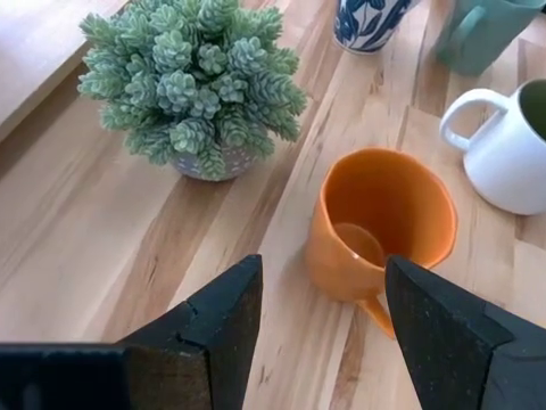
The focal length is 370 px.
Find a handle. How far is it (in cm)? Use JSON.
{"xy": [477, 96], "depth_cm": 32.1}
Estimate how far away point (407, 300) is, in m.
0.091
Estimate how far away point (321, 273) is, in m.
0.266
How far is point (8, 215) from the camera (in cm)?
27.8
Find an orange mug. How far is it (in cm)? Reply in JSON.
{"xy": [386, 210], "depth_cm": 28.7}
